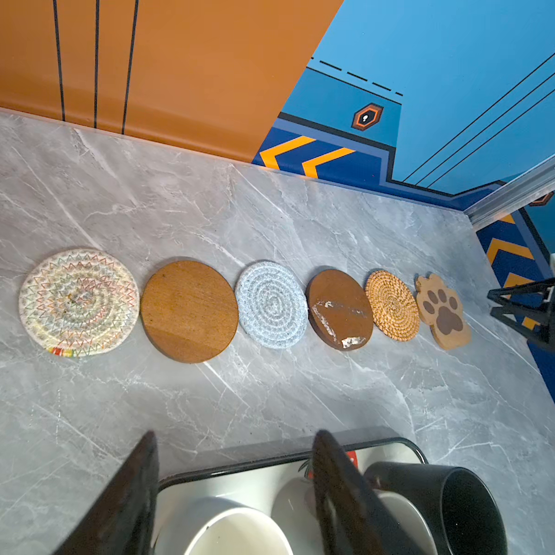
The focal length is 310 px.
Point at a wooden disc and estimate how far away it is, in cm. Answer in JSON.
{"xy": [188, 303], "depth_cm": 34.4}
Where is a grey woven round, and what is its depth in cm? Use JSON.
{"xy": [271, 301], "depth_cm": 39.4}
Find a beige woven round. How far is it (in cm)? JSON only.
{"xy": [395, 309], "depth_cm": 48.0}
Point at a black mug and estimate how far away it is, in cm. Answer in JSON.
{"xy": [469, 521], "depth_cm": 29.8}
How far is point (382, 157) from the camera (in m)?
0.552
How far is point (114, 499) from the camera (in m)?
0.068
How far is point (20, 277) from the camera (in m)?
0.299
